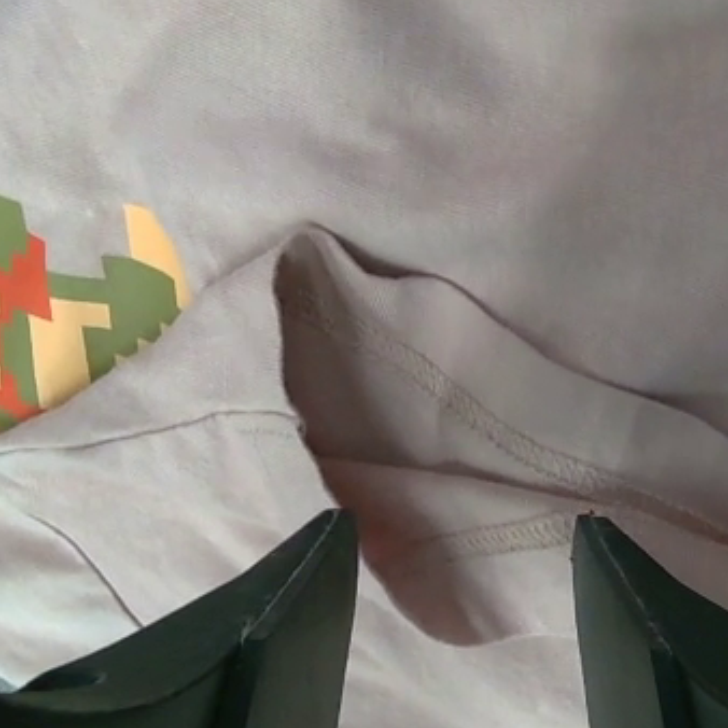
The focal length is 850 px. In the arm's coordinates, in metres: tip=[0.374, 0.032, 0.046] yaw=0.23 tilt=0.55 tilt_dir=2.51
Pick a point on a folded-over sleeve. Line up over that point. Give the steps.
Folded-over sleeve: at (518, 474)
Spot straight below the gripper: (505, 472)
Error right in the picture ≈ 0.002 m
Error up in the picture ≈ 0.001 m
Picture right, in the arm's axes = (cos(yaw), sin(yaw)) = (cos(0.23), sin(0.23)) = (0.974, 0.228)
Picture up, in the arm's axes = (-sin(yaw), cos(yaw)) = (-0.228, 0.974)
Move = error right · picture right + error up · picture up = 0.002 · (0.974, 0.228) + 0.001 · (-0.228, 0.974) = (0.002, 0.001) m
Goal = tip + move = (0.374, 0.032) + (0.002, 0.001) = (0.376, 0.033) m
Length of the move = √(0.002² + 0.001²) = 0.002 m
Lined up before moving (within 0.02 m)? 0.002 < 0.02, so yes
